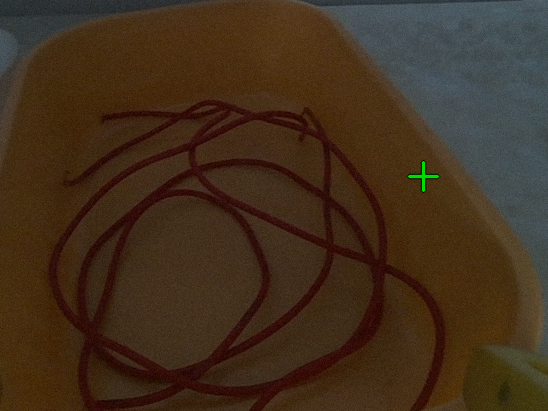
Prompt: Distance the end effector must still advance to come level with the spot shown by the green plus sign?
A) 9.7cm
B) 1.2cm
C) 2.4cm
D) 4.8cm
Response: A

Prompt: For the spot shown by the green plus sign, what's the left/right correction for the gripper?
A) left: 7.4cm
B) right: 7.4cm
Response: B

